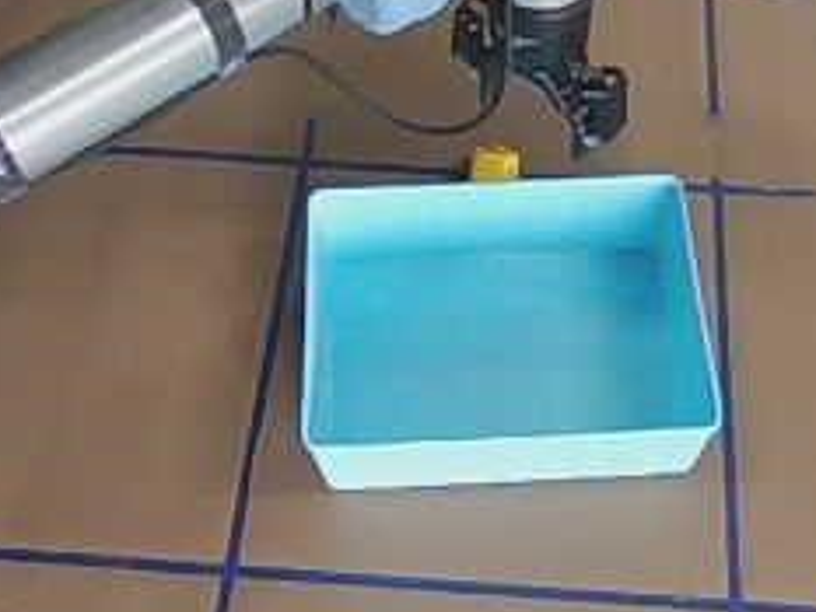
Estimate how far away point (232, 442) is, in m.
1.09
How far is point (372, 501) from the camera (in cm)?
105.8
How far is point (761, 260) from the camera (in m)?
1.19
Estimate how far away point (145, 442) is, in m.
1.09
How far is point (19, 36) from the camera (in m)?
1.35
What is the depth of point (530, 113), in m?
1.29
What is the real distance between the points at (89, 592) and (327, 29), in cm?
61.6
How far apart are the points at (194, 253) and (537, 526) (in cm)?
40.6
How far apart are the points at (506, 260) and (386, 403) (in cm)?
17.9
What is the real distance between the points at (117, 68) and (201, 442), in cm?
40.3
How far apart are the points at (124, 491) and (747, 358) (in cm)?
54.1
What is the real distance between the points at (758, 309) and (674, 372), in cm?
10.5
